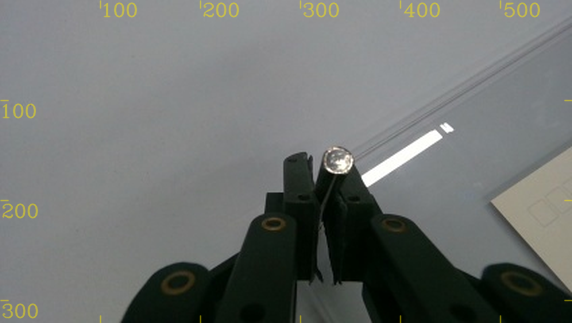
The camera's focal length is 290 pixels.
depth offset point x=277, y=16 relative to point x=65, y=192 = 4.0 cm
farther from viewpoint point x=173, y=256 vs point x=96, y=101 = Point x=96, y=101
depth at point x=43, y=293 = 11.3 cm
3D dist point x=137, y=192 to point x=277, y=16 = 12.2 cm
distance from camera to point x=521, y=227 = 11.9 cm
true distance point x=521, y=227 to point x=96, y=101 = 20.4 cm
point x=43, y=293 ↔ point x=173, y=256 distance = 5.1 cm
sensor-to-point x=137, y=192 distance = 12.9 cm
